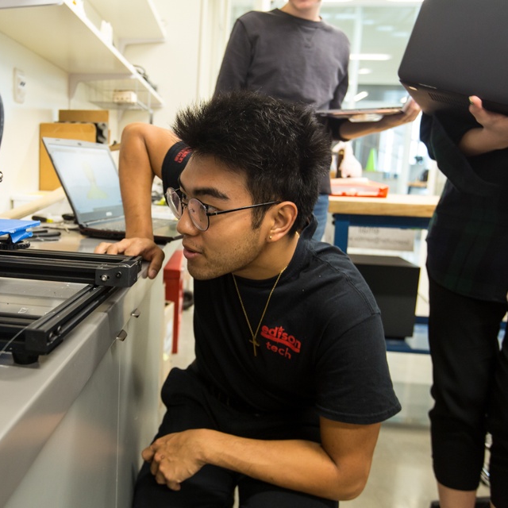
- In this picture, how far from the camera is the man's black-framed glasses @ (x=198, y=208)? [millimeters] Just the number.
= 930
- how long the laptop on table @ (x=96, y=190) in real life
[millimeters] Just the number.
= 399
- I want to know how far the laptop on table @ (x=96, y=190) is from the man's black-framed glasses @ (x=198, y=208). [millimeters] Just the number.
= 719
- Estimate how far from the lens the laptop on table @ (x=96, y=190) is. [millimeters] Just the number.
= 1598
